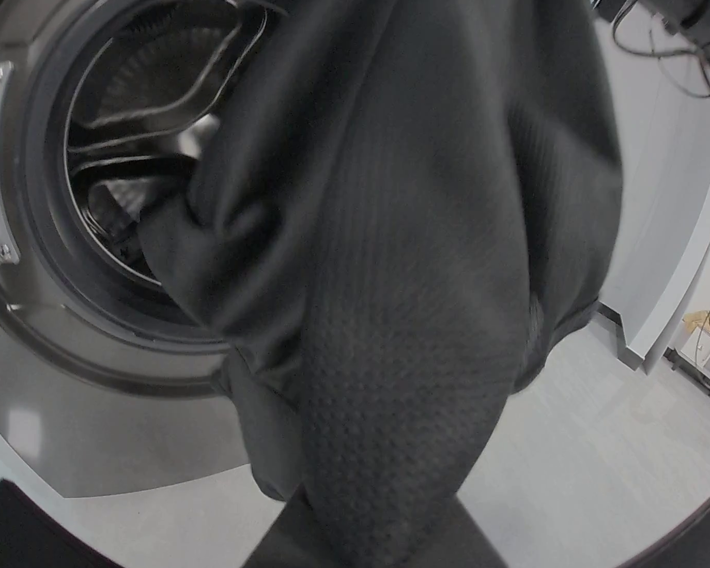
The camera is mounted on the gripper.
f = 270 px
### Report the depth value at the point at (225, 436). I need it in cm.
33cm

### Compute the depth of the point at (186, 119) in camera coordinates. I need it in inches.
13in

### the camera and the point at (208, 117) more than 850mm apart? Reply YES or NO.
NO

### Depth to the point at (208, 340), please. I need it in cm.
24cm

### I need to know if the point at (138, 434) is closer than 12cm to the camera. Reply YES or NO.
NO

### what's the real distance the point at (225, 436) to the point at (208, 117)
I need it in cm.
47cm

